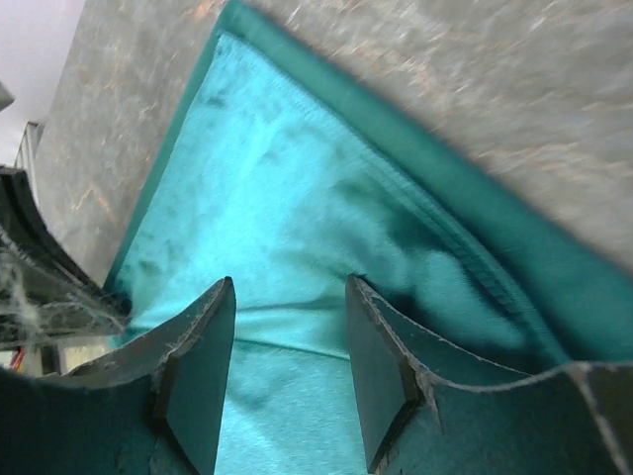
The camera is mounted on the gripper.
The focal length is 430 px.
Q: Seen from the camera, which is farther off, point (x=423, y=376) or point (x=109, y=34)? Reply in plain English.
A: The farther one is point (x=109, y=34).
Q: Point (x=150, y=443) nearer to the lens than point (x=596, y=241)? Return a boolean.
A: True
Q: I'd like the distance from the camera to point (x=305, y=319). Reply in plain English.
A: About 174 mm from the camera.
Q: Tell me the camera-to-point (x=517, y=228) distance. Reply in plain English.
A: Roughly 120 mm from the viewpoint.
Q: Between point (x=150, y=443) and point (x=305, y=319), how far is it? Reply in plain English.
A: It's about 114 mm.
